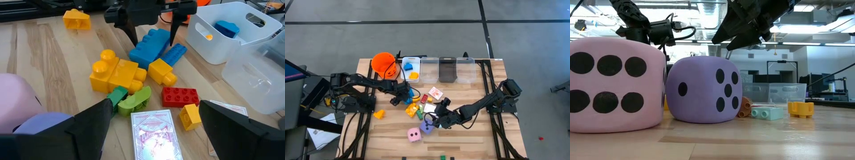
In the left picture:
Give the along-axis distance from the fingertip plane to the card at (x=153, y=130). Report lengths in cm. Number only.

8.2

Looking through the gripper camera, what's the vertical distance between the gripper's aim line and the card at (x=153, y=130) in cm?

down by 9.1

